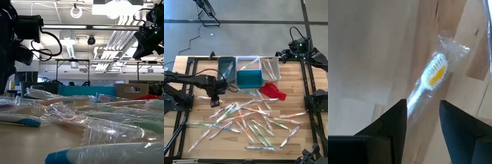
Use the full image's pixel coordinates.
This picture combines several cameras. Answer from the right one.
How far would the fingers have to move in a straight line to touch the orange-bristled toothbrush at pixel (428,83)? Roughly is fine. approx. 3 centimetres
